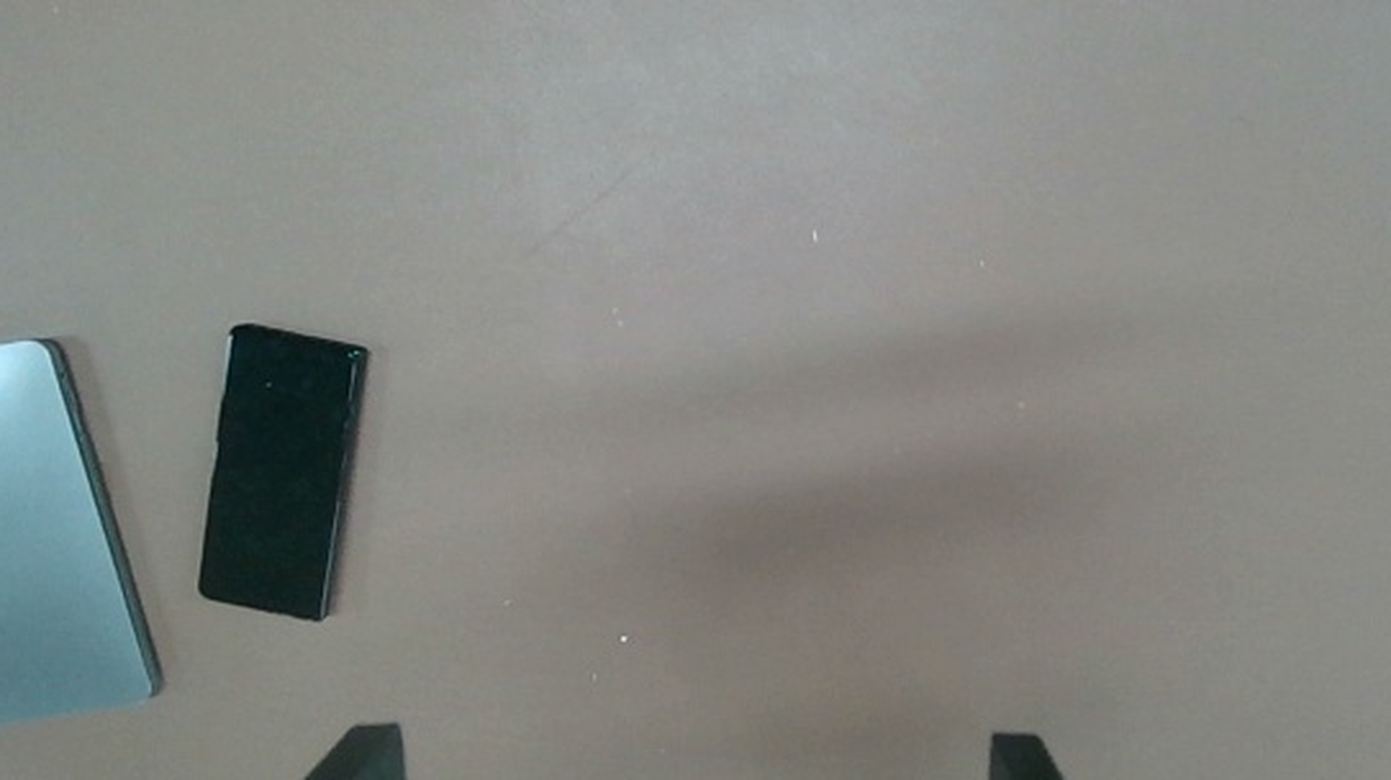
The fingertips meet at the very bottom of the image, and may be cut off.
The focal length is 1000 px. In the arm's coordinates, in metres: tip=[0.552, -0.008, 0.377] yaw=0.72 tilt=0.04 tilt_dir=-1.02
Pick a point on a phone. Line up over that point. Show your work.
Phone: pixel (291, 404)
Going straight down, the gripper lands at: (752, 394)
Gap right in the image ≈ -0.247 m
Gap up in the image ≈ -0.001 m
Image right, in the arm's axes = (cos(yaw), sin(yaw)) = (cos(0.72), sin(0.72)) = (0.752, 0.659)
Image up, in the arm's axes = (-sin(yaw), cos(yaw)) = (-0.659, 0.752)
Move = gap right × image right + gap up × image up = -0.247 × (0.752, 0.659) + (-0.001) × (-0.659, 0.752) = (-0.185, -0.164) m
Target = tip + move = (0.552, -0.008) + (-0.185, -0.164) = (0.367, -0.172) m
Length of the move = √((-0.185)² + (-0.164)²) = 0.247 m
Already lined up (within 0.02 m)? 0.247 ≥ 0.02, so no
